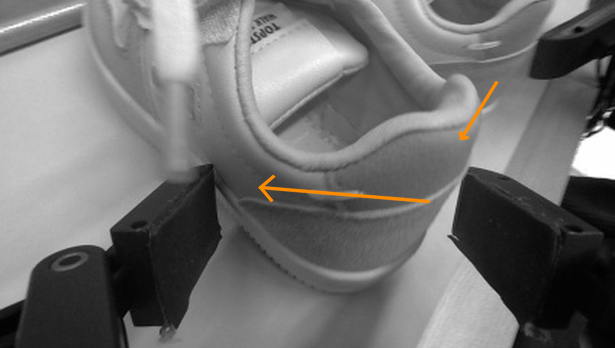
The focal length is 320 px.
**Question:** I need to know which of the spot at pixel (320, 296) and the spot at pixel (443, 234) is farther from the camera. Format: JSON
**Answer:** {"answer": "spot at pixel (443, 234)"}

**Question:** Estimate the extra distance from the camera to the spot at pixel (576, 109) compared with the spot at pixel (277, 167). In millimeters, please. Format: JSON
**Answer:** {"answer_mm": 119}

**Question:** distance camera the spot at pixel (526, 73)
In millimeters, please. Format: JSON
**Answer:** {"answer_mm": 201}

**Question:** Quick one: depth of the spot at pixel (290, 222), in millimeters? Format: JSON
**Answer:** {"answer_mm": 86}

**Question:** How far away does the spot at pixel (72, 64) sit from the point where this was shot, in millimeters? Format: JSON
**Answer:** {"answer_mm": 132}

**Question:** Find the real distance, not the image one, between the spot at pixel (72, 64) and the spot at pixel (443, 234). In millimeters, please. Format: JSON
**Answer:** {"answer_mm": 171}

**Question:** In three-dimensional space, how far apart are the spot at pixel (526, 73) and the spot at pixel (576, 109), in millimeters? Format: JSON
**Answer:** {"answer_mm": 37}

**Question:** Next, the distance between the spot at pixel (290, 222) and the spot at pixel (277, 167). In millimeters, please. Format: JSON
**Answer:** {"answer_mm": 20}

